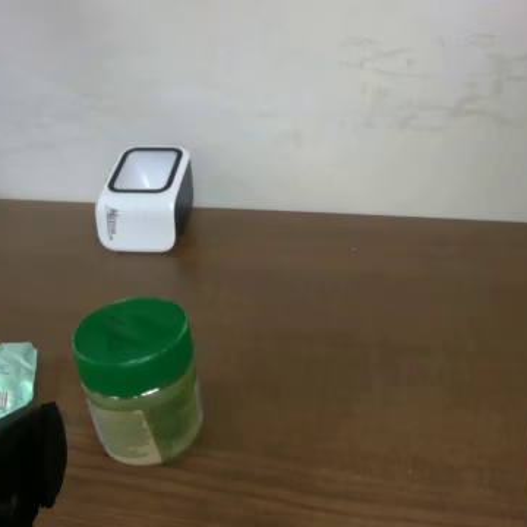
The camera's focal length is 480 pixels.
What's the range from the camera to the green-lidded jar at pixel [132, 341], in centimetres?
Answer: 26.2 centimetres.
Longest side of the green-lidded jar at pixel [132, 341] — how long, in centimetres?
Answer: 10.1 centimetres.
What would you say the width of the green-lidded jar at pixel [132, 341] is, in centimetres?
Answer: 5.9 centimetres.
